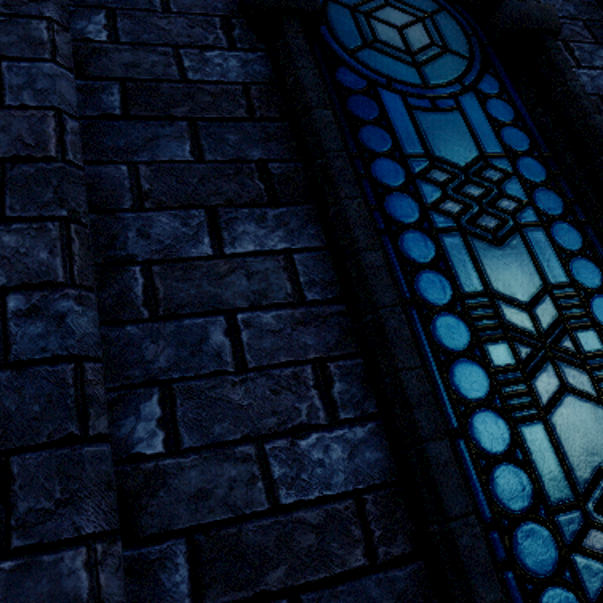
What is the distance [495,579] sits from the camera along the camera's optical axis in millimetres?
1230

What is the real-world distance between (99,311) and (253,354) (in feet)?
1.45

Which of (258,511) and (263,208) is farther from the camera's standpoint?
(263,208)

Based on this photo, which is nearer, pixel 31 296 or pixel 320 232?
pixel 31 296

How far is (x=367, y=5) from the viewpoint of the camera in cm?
247

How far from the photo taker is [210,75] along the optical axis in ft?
6.33

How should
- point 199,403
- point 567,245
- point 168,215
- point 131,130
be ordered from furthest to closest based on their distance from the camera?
point 567,245, point 131,130, point 168,215, point 199,403

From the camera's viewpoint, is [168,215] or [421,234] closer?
[168,215]

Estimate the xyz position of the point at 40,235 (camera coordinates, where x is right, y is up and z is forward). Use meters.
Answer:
(-0.63, 0.16, 1.20)

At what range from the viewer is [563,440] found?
1.65 metres

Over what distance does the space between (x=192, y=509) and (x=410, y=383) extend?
2.16 ft

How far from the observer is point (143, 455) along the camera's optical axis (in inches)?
48.8

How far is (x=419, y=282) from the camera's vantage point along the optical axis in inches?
70.1

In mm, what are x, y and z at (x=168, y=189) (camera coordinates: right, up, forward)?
(-431, 358, 1635)

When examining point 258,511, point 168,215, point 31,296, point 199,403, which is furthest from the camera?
point 168,215

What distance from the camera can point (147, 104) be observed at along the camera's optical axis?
1777 mm

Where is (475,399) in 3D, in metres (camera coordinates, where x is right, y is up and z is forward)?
(0.54, -0.31, 1.63)

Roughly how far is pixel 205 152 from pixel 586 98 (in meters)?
1.69

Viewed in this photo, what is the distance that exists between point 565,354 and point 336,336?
839mm

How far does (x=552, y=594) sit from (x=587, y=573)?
5.4 inches

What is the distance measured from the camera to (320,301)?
1.60 metres

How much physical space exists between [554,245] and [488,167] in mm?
409

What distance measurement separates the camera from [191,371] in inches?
54.1
